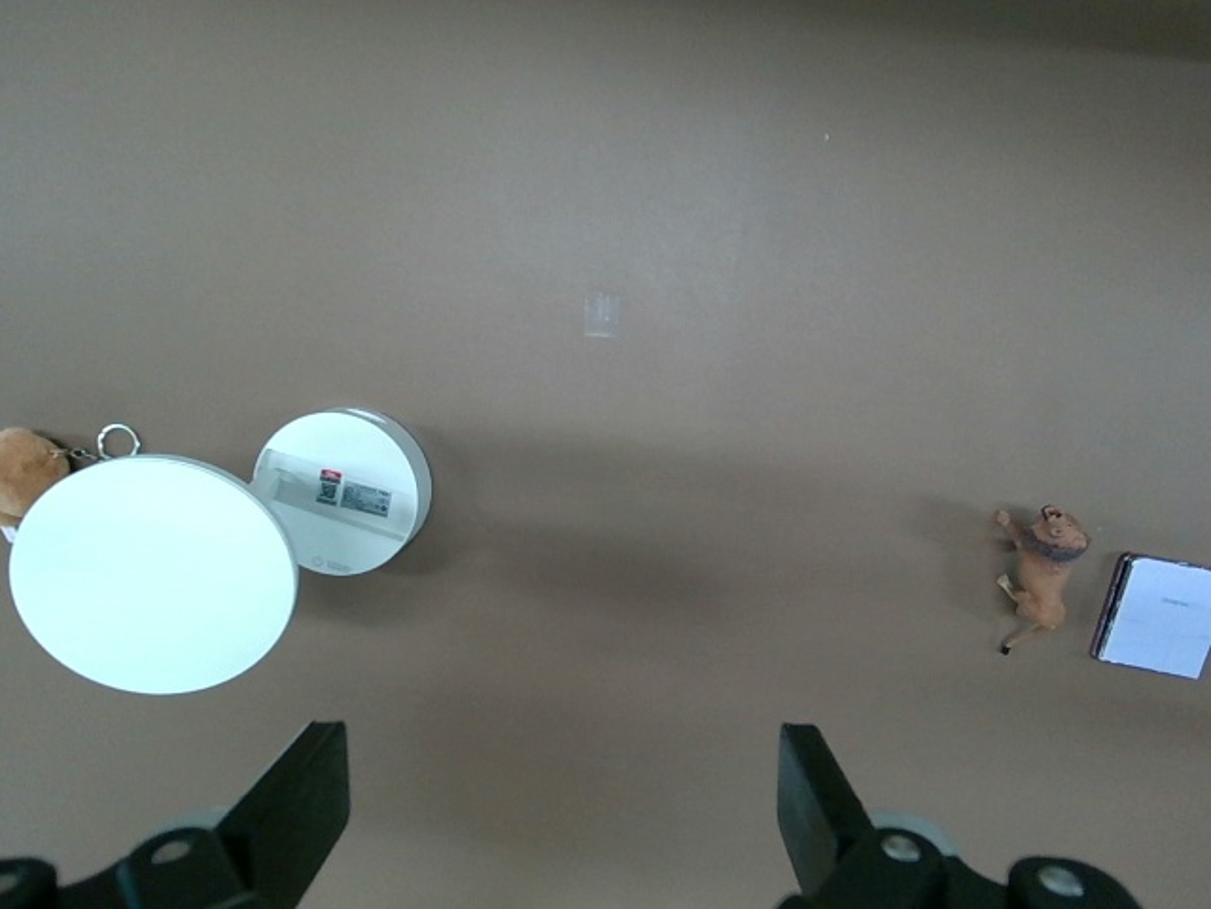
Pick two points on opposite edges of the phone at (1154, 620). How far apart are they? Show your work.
True size ≈ 8.6 cm
Opposite edges: (1146, 668), (1166, 560)
Size in the image = sqrt((1166 - 1146)^2 + (668 - 560)^2) = 110 px
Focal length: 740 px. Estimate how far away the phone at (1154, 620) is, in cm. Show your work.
Depth = focal length * true size / size in the image = 740 * 8.6 / 110 = 57.9 cm
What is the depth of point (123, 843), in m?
0.603
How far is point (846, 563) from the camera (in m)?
0.553
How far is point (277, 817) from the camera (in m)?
0.118
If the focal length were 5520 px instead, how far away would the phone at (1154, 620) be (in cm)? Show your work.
Depth = focal length * true size / size in the image = 5520 * 8.6 / 110 = 431.6 cm
